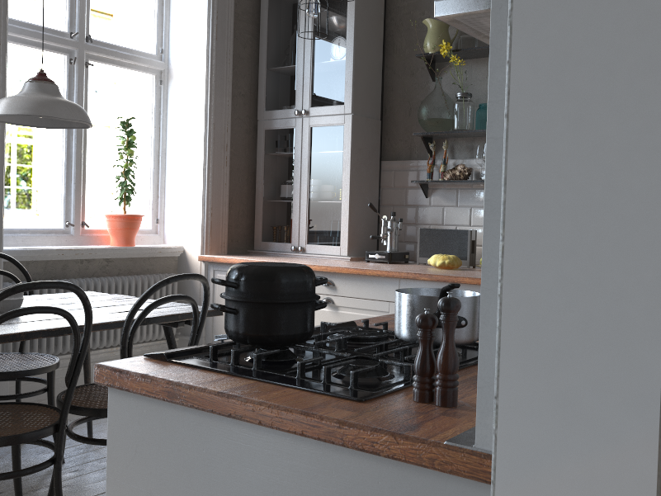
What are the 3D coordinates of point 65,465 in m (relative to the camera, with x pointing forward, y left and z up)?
(3.24, 1.16, -0.95)

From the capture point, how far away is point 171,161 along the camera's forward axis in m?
4.95

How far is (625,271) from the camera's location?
0.72m

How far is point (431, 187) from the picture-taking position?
4682 mm

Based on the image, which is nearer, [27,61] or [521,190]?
[521,190]

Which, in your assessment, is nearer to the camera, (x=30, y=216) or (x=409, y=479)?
(x=409, y=479)

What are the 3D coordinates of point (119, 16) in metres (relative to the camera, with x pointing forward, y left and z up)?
(8.89, 2.57, 2.82)

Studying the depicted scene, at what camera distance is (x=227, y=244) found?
499 centimetres

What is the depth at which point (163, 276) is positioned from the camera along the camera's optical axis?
4705 mm

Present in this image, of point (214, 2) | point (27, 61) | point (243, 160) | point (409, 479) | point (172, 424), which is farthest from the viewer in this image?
point (27, 61)

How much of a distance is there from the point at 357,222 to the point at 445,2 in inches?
105

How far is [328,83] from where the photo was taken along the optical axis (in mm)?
4717

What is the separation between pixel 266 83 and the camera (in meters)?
5.03

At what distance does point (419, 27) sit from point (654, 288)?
14.2ft

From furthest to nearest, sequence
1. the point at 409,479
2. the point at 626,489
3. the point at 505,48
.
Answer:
the point at 409,479, the point at 505,48, the point at 626,489

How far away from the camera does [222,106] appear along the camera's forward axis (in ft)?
15.9

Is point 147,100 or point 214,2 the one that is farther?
point 147,100

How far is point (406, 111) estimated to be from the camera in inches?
190

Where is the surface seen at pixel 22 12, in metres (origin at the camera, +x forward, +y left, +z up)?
(7.90, 3.32, 2.54)

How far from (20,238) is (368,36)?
2.45 m

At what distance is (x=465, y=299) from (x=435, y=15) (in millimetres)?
1047

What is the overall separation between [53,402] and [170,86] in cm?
246

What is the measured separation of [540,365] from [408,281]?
10.1 feet
